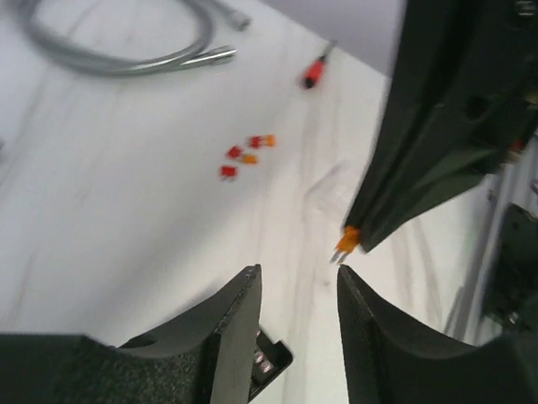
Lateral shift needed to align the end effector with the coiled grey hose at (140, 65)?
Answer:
Left by 19.3 centimeters
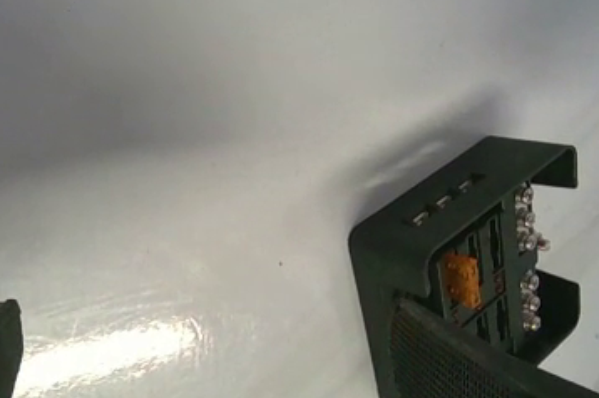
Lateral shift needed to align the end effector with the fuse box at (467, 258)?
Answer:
Right by 9.5 centimeters
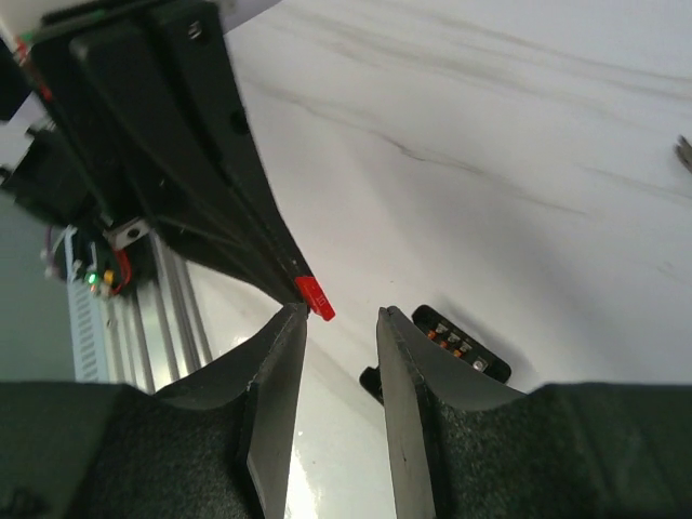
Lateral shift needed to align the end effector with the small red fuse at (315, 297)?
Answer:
Left by 0.8 centimeters
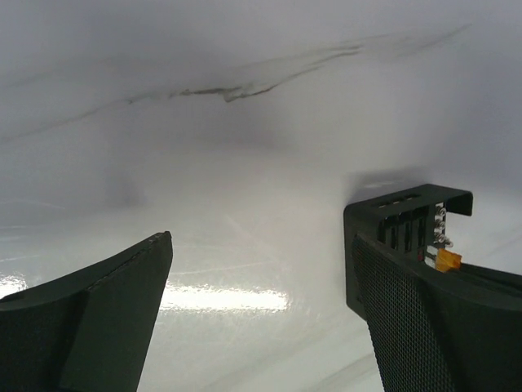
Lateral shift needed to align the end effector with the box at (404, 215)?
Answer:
Right by 9.8 centimeters
